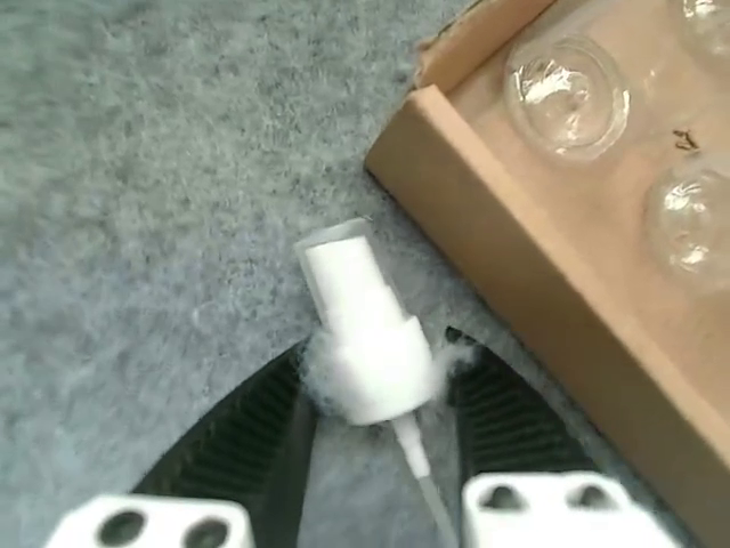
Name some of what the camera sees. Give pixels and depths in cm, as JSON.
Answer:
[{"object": "brown cardboard box", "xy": [537, 275], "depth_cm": 9.9}]

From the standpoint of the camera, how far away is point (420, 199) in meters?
0.115

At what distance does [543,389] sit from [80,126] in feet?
0.418

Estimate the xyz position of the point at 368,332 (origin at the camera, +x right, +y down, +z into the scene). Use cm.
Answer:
(0.1, 1.3, 10.6)

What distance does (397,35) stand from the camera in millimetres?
133

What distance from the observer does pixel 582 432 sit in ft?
0.445

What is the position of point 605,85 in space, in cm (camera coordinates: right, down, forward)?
(6.7, -5.2, 14.4)

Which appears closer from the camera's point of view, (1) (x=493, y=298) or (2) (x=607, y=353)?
(2) (x=607, y=353)

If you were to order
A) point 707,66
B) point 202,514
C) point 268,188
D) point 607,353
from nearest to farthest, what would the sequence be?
1. point 202,514
2. point 607,353
3. point 268,188
4. point 707,66

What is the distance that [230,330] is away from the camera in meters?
0.117

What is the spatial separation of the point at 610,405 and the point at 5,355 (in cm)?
13.0

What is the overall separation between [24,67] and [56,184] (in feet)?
0.087

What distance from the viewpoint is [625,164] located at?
144 mm

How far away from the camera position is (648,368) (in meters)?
0.092

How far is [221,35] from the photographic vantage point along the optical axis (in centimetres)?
12.2

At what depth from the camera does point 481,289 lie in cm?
12.6

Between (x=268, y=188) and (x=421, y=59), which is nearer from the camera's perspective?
(x=421, y=59)

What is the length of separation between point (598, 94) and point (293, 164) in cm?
8.7
